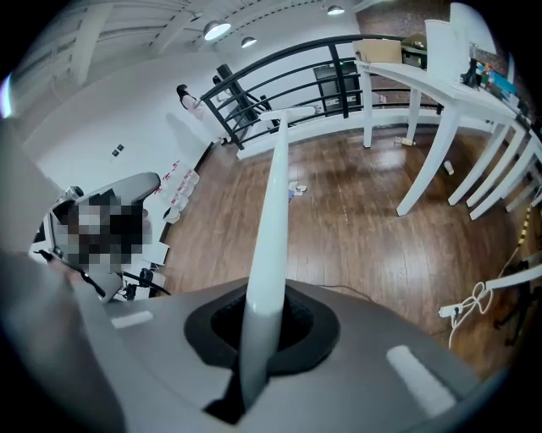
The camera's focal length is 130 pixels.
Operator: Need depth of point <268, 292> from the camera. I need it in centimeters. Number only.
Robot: 8.0
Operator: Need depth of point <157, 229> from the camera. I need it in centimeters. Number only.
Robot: 162.6
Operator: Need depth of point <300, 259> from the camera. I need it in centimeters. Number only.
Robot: 80.4
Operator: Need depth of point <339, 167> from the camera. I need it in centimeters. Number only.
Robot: 100.6
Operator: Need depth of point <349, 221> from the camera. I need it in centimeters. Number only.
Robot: 77.1
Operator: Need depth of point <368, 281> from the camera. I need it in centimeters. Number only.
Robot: 56.1
